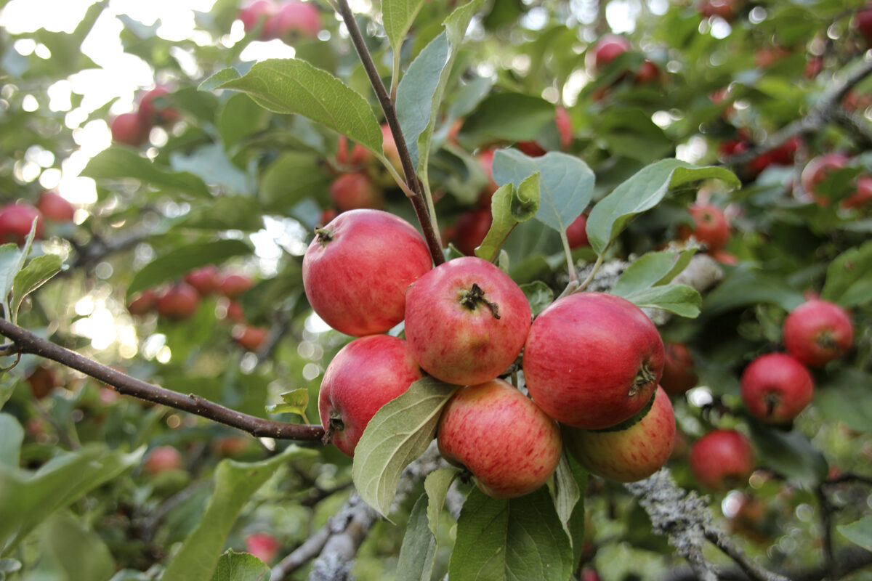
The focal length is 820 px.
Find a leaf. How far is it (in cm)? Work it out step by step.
Location: (311, 99)
Opposite edges: (219, 72), (379, 126)
Span in the image = sqrt((379 - 219)**2 + (126 - 72)**2) = 169 px
Actual span ~ 7.4 cm
Depth = focal length * actual span / span in the image = 820 * 7.4 / 169 = 35.9 cm
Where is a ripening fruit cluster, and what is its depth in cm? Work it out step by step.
Location: (483, 348)
Opposite edges: (302, 278), (671, 440)
Span in the image = sqrt((671 - 302)**2 + (440 - 278)**2) = 403 px
Actual span ~ 17.4 cm
Depth = focal length * actual span / span in the image = 820 * 17.4 / 403 = 35.4 cm
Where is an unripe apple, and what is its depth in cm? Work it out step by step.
Location: (593, 361)
Opposite edges: (525, 376), (661, 343)
Span in the image = sqrt((661 - 525)**2 + (376 - 343)**2) = 140 px
Actual span ~ 5.9 cm
Depth = focal length * actual span / span in the image = 820 * 5.9 / 140 = 34.6 cm
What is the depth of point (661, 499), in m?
0.442
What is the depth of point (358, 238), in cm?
37.7
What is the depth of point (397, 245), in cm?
38.0
